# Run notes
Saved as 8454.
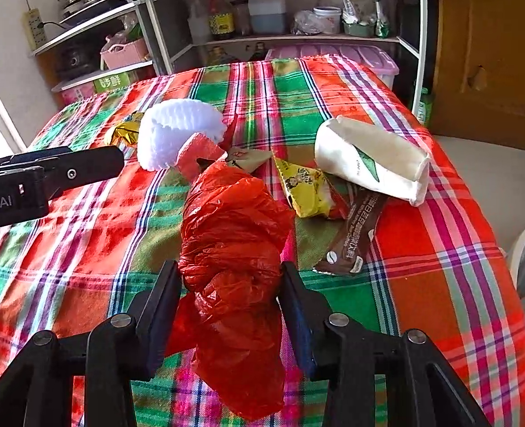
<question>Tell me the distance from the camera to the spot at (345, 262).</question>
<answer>14.8 centimetres</answer>
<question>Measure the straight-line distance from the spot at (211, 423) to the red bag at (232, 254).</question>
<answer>8.8 centimetres</answer>
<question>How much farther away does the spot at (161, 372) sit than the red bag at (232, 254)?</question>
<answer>2.1 centimetres</answer>
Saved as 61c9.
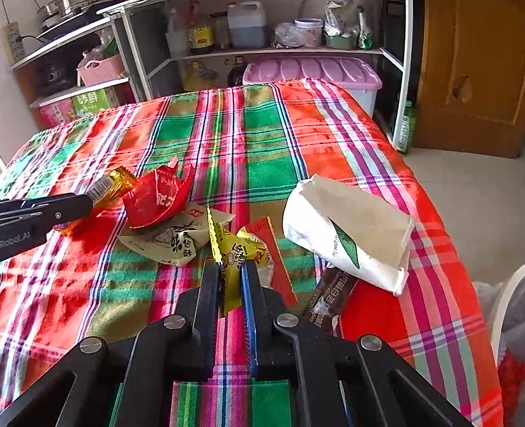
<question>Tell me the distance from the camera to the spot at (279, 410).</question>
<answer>11.5 centimetres</answer>
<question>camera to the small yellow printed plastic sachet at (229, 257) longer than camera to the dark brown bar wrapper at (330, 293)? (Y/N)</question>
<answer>N</answer>
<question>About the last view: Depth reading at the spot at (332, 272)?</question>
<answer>15.7 centimetres</answer>
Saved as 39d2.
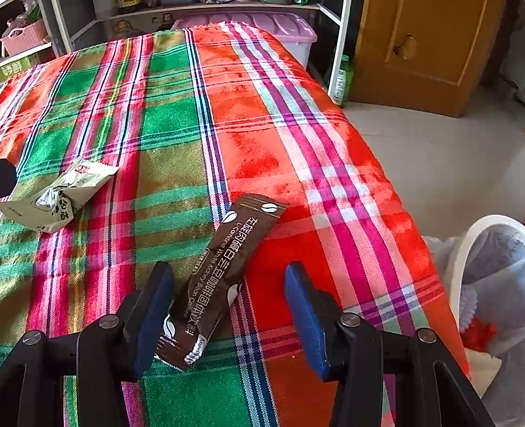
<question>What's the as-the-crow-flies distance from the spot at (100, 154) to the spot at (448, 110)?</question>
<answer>159.2 centimetres</answer>
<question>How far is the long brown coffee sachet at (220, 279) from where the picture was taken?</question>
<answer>11.5 centimetres</answer>
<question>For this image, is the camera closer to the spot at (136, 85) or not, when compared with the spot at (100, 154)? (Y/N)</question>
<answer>N</answer>
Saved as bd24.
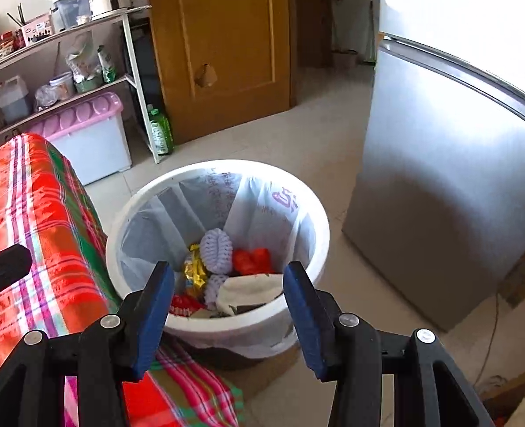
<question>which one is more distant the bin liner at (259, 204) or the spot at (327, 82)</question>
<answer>the spot at (327, 82)</answer>
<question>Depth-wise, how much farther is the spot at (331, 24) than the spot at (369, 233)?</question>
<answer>158.2 centimetres</answer>
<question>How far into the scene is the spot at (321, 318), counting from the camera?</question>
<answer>8.2 centimetres</answer>
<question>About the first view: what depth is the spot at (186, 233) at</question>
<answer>10.5 centimetres</answer>
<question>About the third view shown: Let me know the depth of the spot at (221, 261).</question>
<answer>11.8 centimetres</answer>
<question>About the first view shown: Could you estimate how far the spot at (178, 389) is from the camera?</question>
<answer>11.4 centimetres</answer>
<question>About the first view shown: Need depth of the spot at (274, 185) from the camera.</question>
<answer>20.3 centimetres</answer>
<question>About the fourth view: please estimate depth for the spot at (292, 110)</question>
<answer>164.1 centimetres</answer>
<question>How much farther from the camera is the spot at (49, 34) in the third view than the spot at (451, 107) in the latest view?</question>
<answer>17.7 centimetres</answer>
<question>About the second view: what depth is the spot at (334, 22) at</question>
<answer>86.6 centimetres</answer>
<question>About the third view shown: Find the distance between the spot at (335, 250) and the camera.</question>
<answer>13.3 centimetres</answer>
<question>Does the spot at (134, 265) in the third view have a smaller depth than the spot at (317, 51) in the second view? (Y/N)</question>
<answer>Y</answer>
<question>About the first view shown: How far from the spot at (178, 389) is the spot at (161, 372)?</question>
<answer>1.4 centimetres</answer>
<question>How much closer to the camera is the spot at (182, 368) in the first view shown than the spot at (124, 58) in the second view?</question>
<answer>66.8 centimetres</answer>
